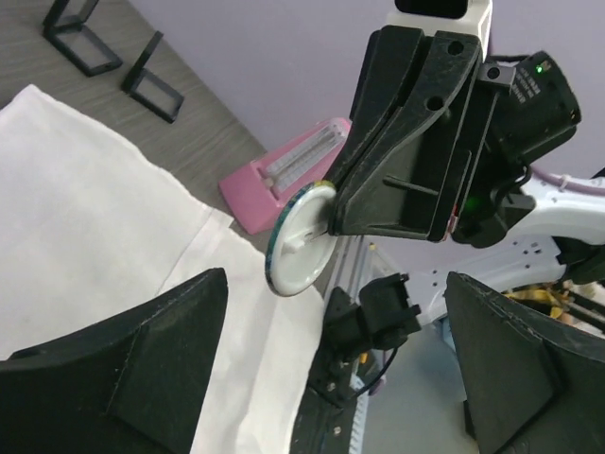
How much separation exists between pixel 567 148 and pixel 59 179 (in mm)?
760

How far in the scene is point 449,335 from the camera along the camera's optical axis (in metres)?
0.89

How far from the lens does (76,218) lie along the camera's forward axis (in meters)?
0.43

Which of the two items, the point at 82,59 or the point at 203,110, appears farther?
the point at 203,110

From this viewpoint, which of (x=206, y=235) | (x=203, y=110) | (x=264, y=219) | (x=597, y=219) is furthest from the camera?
(x=203, y=110)

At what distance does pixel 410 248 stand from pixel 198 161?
0.48 meters

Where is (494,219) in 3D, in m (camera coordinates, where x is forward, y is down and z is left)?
(0.309, -0.006, -0.152)

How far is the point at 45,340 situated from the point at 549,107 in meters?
0.42

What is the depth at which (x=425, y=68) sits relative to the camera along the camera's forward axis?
19.0 centimetres

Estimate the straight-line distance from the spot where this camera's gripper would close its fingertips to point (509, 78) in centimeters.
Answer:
13.9

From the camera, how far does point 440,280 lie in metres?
0.51

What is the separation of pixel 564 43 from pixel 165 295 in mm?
731

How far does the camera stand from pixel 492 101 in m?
0.20

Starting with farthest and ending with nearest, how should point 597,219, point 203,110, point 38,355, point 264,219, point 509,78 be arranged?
point 203,110
point 264,219
point 597,219
point 509,78
point 38,355

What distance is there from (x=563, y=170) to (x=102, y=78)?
2.483 ft

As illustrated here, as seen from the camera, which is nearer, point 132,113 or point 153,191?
point 153,191

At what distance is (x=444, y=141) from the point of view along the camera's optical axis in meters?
0.20

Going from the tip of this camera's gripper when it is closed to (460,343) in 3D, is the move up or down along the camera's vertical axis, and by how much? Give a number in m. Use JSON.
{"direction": "down", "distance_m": 0.019}

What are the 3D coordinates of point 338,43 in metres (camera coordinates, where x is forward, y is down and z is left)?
(0.684, -0.309, -0.063)

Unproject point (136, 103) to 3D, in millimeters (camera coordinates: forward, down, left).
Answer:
(588, -171, 227)

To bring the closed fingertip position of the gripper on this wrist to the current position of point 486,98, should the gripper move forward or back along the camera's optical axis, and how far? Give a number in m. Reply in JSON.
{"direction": "forward", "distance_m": 0.059}

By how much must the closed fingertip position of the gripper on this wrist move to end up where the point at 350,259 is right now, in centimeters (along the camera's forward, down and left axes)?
(63.4, 4.4, -8.2)

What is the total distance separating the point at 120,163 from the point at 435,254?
625 mm

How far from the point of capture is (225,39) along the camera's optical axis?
72.6cm

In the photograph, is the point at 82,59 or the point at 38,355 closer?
the point at 38,355

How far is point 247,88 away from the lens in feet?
2.49

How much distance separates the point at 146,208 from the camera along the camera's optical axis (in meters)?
0.50
